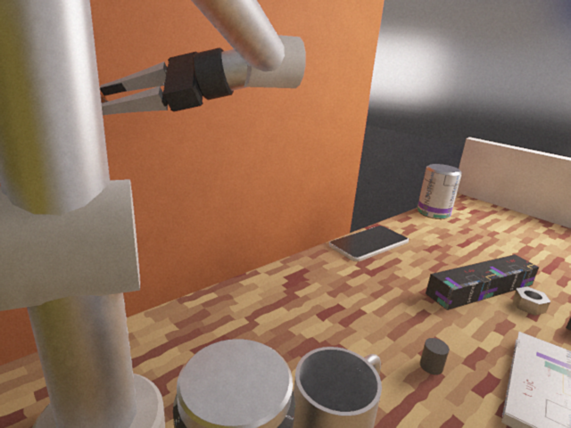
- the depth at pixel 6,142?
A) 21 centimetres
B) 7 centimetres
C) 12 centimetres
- A)
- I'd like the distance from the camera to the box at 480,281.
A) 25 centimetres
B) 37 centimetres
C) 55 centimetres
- C)
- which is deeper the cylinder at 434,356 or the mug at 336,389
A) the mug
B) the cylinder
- B)
